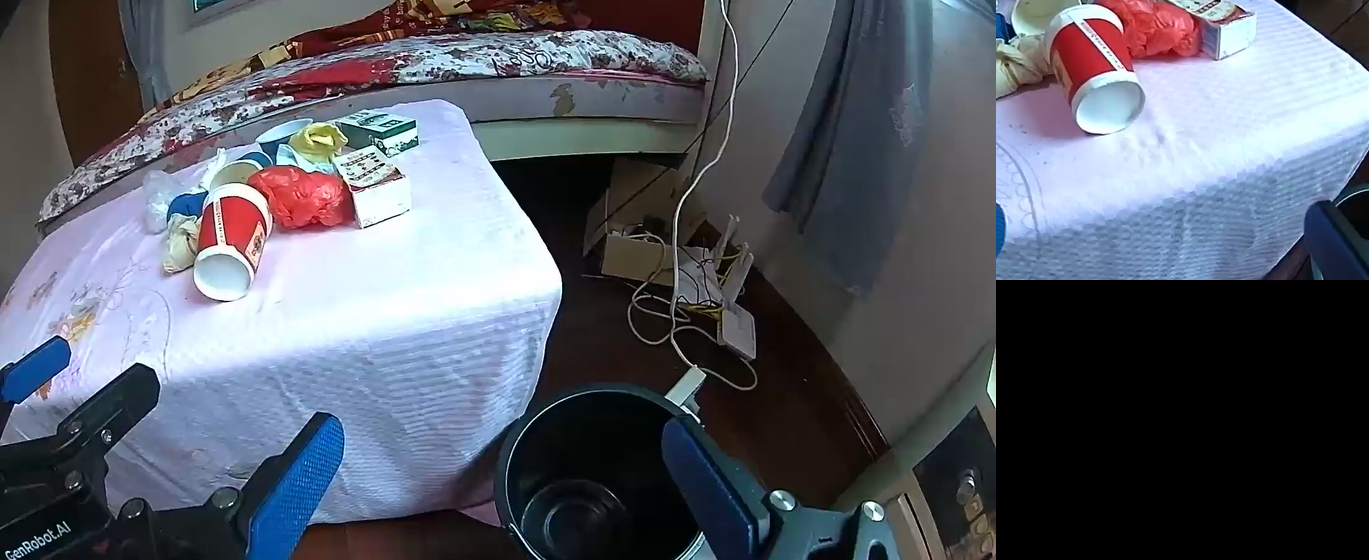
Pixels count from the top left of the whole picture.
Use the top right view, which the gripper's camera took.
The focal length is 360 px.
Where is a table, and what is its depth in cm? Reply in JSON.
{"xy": [1220, 123], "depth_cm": 26.3}
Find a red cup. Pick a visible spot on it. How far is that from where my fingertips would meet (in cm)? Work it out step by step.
Where the fingertips would meet: at (1150, 193), depth: about 13.1 cm
Red cup: at (1098, 69), depth: about 23.1 cm
Forward = object depth - fingertip depth = 23.1 - 13.1 = 10.0 cm
Right of the fingertips: about -3.4 cm
Down from the fingertips: about -5.5 cm
Total distance = sqrt(forward^2 + right^2 + down^2) = sqrt(10.0^2 + (-3.4)^2 + (-5.5)^2) = 11.9 cm
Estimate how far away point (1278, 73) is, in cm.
30.8
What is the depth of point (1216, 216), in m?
0.266
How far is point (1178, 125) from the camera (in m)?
0.264
